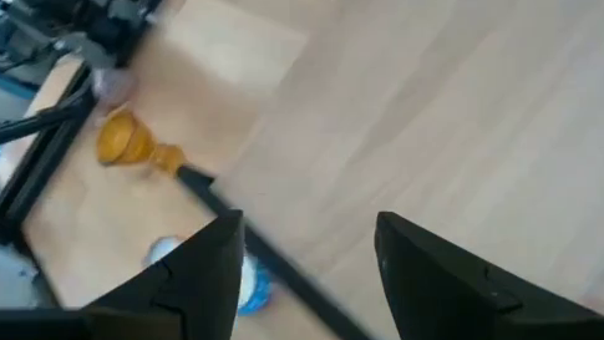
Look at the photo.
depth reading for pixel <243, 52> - 50.5 centimeters
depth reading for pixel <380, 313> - 20.4 centimeters
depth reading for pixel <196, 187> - 23.8 centimeters
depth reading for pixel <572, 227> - 17.9 centimeters
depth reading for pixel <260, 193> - 25.6 centimeters
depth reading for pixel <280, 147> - 25.9 centimeters
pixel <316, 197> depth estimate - 23.8 centimeters
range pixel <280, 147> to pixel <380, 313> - 11.4 centimeters
